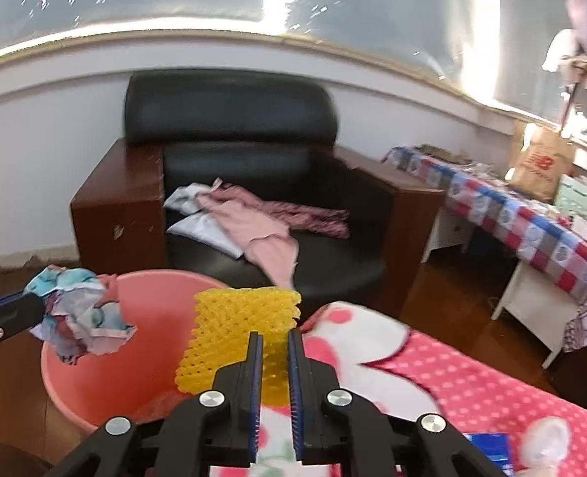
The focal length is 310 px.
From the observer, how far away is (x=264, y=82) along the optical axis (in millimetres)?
1052

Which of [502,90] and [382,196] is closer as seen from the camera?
[382,196]

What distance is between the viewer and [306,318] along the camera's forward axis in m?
0.70

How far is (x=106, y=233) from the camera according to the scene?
0.48 meters

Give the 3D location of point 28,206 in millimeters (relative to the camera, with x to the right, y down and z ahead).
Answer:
(-1146, -169, 961)

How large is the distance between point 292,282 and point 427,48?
61.73 inches

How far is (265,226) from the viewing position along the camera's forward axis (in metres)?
0.78

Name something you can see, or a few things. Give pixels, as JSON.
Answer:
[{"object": "yellow foam net", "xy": [243, 331]}]

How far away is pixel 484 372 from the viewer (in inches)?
10.80

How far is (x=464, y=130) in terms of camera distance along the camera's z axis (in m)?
1.80

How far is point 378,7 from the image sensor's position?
1.17 metres

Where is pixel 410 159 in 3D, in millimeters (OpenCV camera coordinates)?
(623, -424, 1511)

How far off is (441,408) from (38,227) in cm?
152.5

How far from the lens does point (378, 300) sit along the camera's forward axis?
830mm

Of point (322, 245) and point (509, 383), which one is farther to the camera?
point (322, 245)

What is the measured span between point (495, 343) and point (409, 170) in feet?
3.16

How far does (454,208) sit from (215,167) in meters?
1.07

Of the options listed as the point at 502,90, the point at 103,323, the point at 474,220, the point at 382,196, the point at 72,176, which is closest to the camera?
the point at 103,323
